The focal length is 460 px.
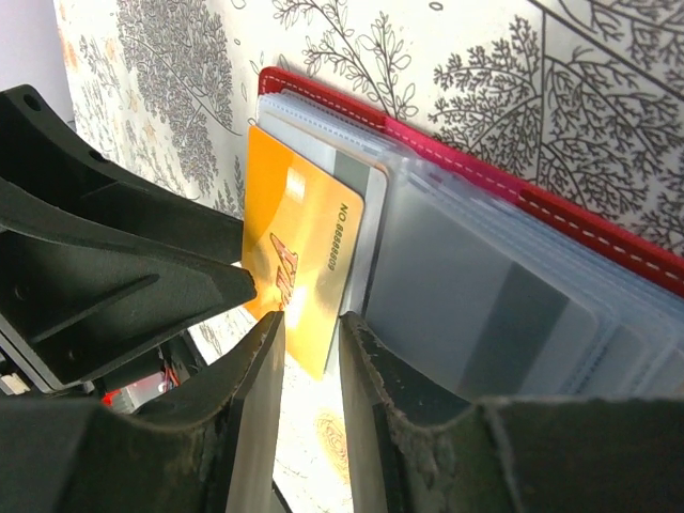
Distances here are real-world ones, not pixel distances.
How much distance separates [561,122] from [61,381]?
6.96 inches

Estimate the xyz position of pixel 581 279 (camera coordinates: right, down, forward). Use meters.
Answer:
(0.044, 0.004, 0.087)

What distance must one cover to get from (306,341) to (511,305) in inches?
3.67

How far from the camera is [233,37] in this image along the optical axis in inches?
7.01

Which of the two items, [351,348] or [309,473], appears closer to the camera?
[351,348]

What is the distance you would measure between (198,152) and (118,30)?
0.122 m

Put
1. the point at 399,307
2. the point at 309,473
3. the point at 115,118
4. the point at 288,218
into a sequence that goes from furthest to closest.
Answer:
the point at 115,118 > the point at 309,473 > the point at 288,218 > the point at 399,307

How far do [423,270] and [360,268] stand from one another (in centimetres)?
2.5

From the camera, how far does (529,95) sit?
3.76 inches

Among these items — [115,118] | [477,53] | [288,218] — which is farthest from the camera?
[115,118]

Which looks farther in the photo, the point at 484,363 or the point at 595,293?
the point at 484,363

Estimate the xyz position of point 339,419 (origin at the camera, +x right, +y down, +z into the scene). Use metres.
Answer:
(-0.002, 0.072, 0.203)

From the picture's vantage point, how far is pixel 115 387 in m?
0.376

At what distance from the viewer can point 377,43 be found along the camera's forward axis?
12.2cm

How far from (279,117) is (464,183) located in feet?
0.210

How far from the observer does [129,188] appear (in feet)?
0.613

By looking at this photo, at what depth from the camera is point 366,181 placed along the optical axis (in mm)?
124

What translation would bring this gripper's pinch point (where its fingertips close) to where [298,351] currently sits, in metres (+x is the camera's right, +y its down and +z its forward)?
(-0.007, 0.017, 0.033)

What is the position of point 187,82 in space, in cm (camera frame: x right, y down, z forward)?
(-7.7, -8.6, 22.5)

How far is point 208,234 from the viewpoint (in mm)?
198

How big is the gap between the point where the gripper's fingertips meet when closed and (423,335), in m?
0.040

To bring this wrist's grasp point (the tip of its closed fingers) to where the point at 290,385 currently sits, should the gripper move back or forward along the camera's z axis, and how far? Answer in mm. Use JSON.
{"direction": "forward", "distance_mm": 86}

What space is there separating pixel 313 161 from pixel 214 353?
0.229 metres

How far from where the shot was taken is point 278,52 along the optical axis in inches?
6.22

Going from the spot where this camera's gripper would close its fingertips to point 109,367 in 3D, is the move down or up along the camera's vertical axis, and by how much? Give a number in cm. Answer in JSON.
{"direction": "down", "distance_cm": 2.1}

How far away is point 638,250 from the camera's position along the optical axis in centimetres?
8.7

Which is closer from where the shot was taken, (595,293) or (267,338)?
(595,293)
